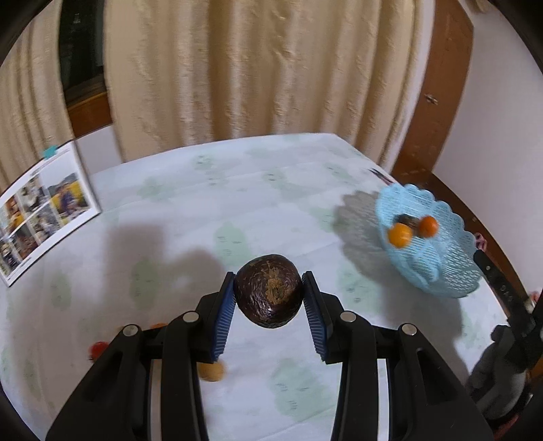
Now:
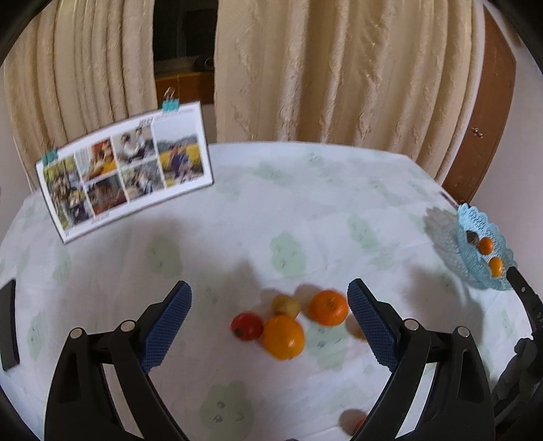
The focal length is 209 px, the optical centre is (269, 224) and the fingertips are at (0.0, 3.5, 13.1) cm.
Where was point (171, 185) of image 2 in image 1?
[67, 222]
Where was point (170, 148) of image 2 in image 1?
[57, 190]
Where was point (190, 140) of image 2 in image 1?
[70, 179]
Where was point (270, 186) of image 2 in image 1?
[146, 204]
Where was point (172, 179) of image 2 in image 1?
[66, 217]
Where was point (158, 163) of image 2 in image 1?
[52, 206]
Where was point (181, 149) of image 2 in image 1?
[66, 189]
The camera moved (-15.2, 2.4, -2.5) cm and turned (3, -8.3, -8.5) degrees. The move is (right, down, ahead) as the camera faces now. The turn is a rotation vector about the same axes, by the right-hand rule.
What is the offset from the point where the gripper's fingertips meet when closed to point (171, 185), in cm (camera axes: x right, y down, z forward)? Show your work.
In image 1: (67, 222)
Lens distortion: too large to triangulate
Estimated depth ≈ 30.3 cm
Right of the camera ≈ -15.5 cm
Down from the camera ≈ -6.2 cm
Offset = (right, down, depth) - fingertips = (-15.5, -6.2, 30.3) - (0.0, 3.5, 13.1) = (-15.5, -9.7, 17.2) cm
Would closing now pinch that exact spot? no
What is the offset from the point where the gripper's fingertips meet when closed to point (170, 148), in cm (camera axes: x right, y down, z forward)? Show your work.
In image 1: (57, 190)
Lens distortion: too large to triangulate
Estimated depth ≈ 27.8 cm
Right of the camera ≈ -15.2 cm
Down from the camera ≈ -11.6 cm
Offset = (right, down, depth) - fingertips = (-15.2, -11.6, 27.8) - (0.0, 3.5, 13.1) = (-15.2, -15.1, 14.7) cm
Would closing now pinch that exact spot? no
